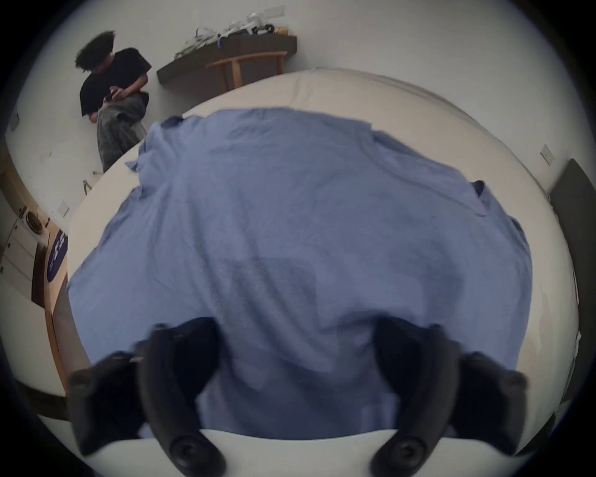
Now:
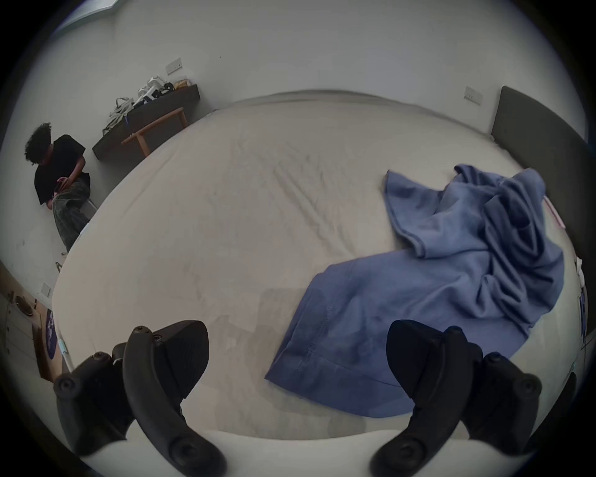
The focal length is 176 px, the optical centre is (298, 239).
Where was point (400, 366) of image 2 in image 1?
on the gripper
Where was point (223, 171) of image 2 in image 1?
[433, 143]
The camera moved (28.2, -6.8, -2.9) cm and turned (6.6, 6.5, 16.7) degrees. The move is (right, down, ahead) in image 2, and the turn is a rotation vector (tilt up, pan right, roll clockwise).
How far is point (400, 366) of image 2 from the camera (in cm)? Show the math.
In image 1: it moves with the camera, so can't triangulate
Depth by eye ≈ 6.1 cm
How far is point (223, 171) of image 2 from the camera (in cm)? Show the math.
In image 1: (433, 143)
Lens distortion: too large to triangulate
Depth by eye ≈ 28.1 cm
